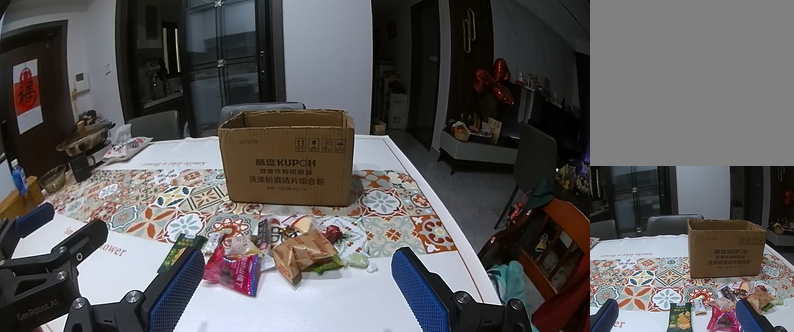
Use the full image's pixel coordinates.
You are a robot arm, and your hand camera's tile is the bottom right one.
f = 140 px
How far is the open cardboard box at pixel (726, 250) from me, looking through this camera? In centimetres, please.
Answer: Close to 39.3 centimetres.
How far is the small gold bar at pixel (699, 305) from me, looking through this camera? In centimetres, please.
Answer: Close to 31.1 centimetres.
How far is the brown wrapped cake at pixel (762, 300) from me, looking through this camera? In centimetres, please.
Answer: Close to 27.9 centimetres.
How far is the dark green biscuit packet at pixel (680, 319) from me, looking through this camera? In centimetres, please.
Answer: Close to 27.3 centimetres.
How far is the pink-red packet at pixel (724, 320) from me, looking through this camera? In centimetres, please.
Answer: Close to 25.5 centimetres.
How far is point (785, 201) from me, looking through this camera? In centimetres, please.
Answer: Close to 219.9 centimetres.
